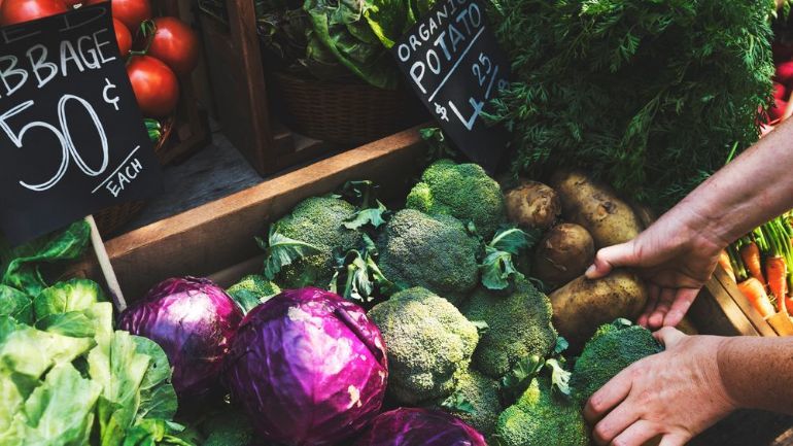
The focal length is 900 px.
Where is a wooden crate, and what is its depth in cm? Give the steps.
Position in the image: (279, 195)
Edge pixels: (83, 262), (717, 277)
Span in the image = sqrt((717 - 83)^2 + (277 - 262)^2) = 634 px
Physical span: about 74.2 cm
Depth = focal length * physical span / span in the image = 900 * 74.2 / 634 = 105.3 cm
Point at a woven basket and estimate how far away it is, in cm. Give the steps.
Position in the image: (342, 109)
Edge pixels: (274, 99), (420, 117)
Span in the image = sqrt((420 - 274)^2 + (117 - 99)^2) = 147 px
Physical span: about 19.9 cm
Depth = focal length * physical span / span in the image = 900 * 19.9 / 147 = 121.8 cm
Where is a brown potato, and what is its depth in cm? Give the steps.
Position in the image: (596, 304)
Edge pixels: (553, 321), (644, 284)
Span in the image = sqrt((644 - 553)^2 + (321 - 284)^2) = 98 px
Physical span: about 11.6 cm
Depth = focal length * physical span / span in the image = 900 * 11.6 / 98 = 106.5 cm
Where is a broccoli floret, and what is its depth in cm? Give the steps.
Position in the image: (423, 344)
Edge pixels: (411, 288), (436, 398)
Span in the image = sqrt((436 - 411)^2 + (398 - 288)^2) = 113 px
Physical span: about 11.7 cm
Depth = focal length * physical span / span in the image = 900 * 11.7 / 113 = 93.2 cm
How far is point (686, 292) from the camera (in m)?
1.098
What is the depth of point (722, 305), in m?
1.100
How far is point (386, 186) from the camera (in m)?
1.166
